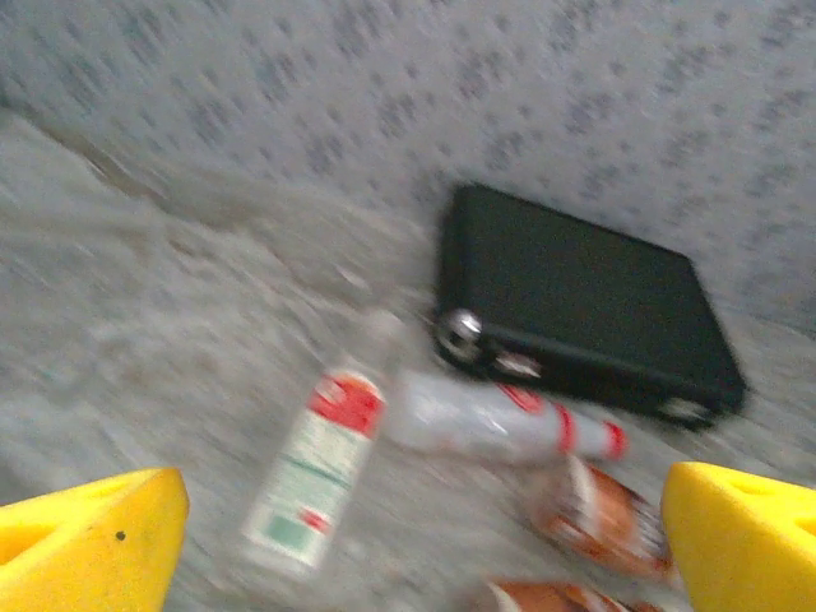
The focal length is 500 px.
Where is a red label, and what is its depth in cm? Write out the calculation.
Location: (347, 400)
Endpoints: (317, 387), (380, 413)
Size in the image = √((380 - 317)² + (413 - 387)²) = 68 px
Actual size ≈ 4.4 cm
Distance = focal length × actual size / size in the image = 500 × 4.4 / 68 = 32.4 cm
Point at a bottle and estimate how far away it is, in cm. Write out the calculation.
Location: (488, 421)
Endpoints: (501, 462), (512, 386)
Size in the image = √((512 - 501)² + (462 - 386)²) = 77 px
Actual size ≈ 5.7 cm
Distance = focal length × actual size / size in the image = 500 × 5.7 / 77 = 37.0 cm
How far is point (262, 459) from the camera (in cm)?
33.5
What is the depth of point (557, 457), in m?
0.39
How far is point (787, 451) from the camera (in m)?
0.52
